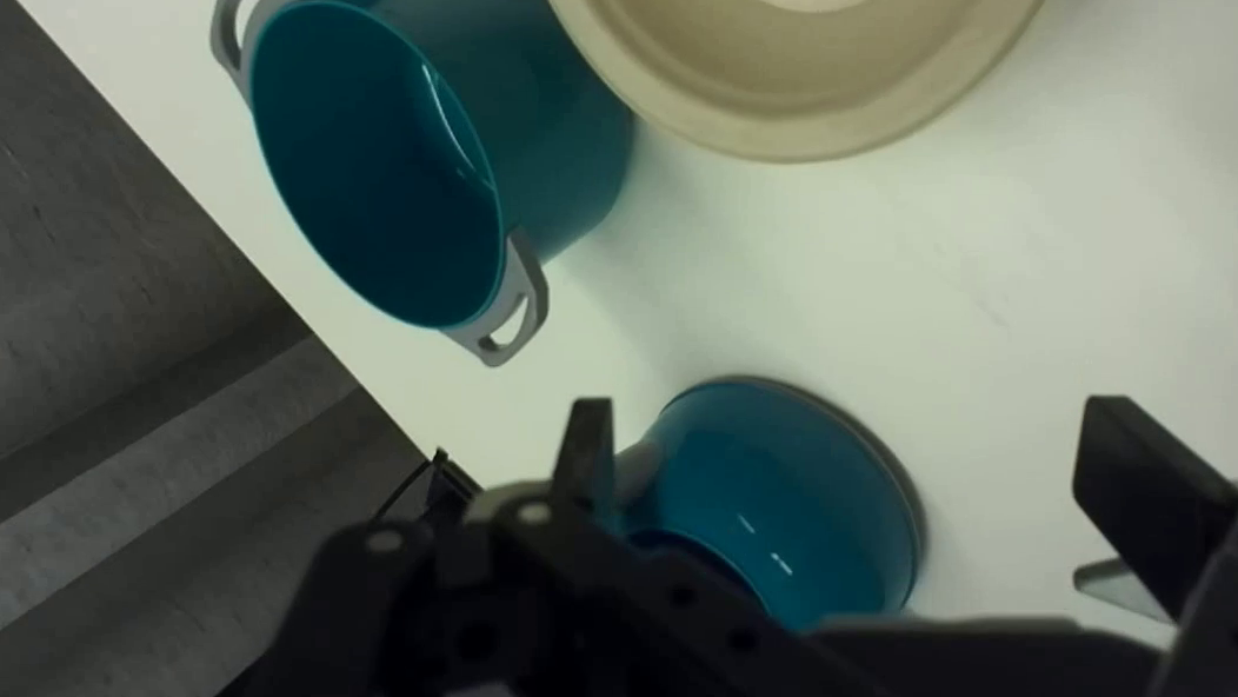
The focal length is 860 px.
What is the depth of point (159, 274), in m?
0.699
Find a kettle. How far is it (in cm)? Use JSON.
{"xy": [785, 493], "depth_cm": 29.9}
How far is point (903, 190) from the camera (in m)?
0.268
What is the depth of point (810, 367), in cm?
32.3
